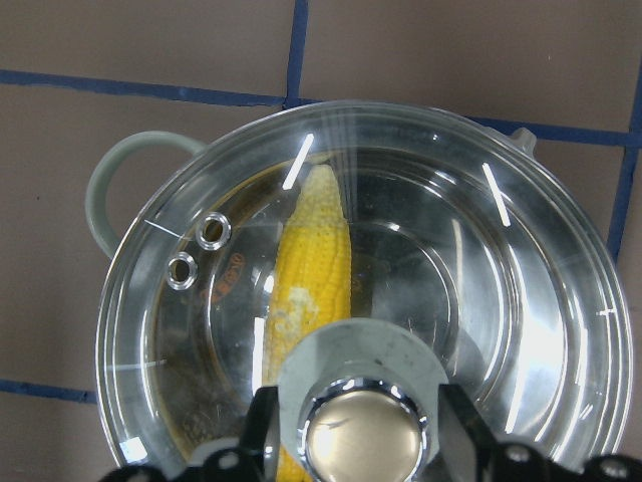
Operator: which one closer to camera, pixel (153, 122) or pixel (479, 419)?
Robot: pixel (479, 419)
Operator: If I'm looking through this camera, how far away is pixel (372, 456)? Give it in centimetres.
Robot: 15.4 centimetres
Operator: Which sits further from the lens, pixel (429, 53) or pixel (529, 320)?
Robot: pixel (429, 53)
